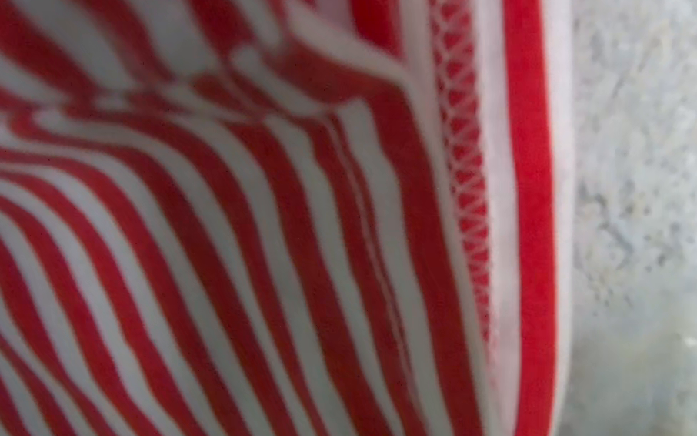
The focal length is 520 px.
> Depth estimate for the surface at (214, 325), please. I need it in millimetres. No need to be exact. Answer in JSON.
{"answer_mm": 85}
> Calculate the distance from the surface at (54, 423) to the surface at (99, 307). I need it in millimetres. No need to be exact. Answer in JSON.
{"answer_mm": 30}
> please estimate depth for the surface at (483, 148)
I need it in millimetres. No need to be exact. Answer in JSON.
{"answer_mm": 60}
> Which one is closer up, the surface at (114, 410) or the surface at (512, 192)? Answer in JSON.
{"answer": "surface at (512, 192)"}
> So how far away from us is the surface at (99, 307) in this picture? I need it in millimetres. No need to be exact. Answer in JSON.
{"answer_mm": 90}
> How far is the surface at (54, 423) from me, looking through this camera? I need it in millimetres. No need to be exact. Answer in JSON.
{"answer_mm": 105}
> Can you measure the surface at (214, 325) to the surface at (483, 148)? I need it in millimetres. No need to be exact. Answer in JSON.
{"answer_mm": 49}
